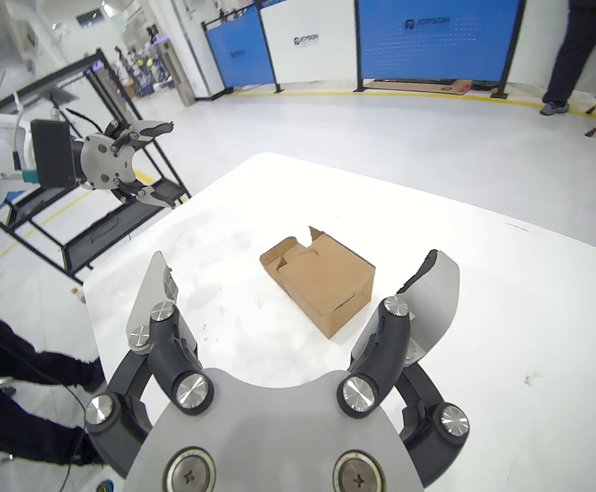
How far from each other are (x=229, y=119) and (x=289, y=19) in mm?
1396

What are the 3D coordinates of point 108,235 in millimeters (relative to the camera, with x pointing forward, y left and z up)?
(1109, 838, 48)

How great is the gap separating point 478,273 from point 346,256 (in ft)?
0.648

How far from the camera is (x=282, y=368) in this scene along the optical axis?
0.281m

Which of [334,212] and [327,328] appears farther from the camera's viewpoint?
[334,212]

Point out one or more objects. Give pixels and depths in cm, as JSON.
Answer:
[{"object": "black metal rack", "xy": [83, 249], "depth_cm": 107.1}, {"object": "carton", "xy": [321, 284], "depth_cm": 24.7}]

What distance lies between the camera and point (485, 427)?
19.2 centimetres

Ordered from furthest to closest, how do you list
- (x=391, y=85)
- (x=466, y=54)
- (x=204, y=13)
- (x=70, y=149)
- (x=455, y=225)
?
(x=204, y=13), (x=391, y=85), (x=466, y=54), (x=455, y=225), (x=70, y=149)

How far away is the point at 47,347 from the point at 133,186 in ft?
5.160

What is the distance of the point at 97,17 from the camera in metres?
3.548

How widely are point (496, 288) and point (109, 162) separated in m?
0.538

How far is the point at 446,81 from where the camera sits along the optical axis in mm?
2066

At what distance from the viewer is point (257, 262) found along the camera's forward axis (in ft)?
1.333

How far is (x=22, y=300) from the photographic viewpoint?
5.215 feet

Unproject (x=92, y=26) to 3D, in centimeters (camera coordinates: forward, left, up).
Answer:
(357.8, 324.2, 385.9)

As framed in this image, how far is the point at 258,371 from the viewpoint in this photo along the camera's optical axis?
287 mm

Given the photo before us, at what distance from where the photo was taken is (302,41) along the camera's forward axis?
8.483ft

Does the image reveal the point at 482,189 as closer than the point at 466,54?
Yes
